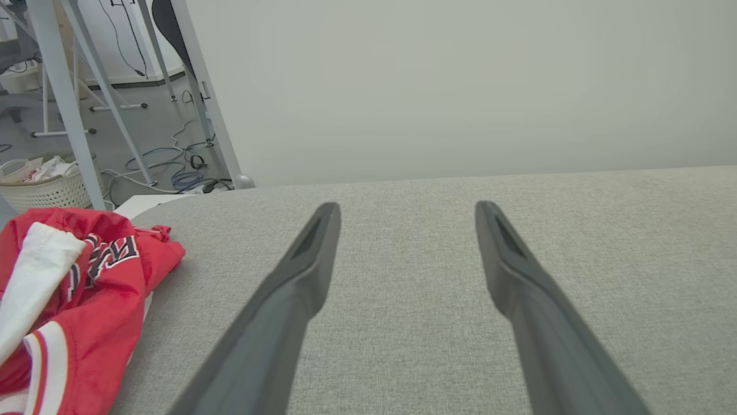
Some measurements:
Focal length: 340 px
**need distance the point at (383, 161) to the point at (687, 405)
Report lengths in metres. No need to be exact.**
0.59

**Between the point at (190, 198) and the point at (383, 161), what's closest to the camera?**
point at (190, 198)

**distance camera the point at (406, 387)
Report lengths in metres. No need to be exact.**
0.23

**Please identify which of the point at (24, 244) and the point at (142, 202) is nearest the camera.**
point at (24, 244)

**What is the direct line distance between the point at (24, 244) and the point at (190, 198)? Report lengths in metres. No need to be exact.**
0.26

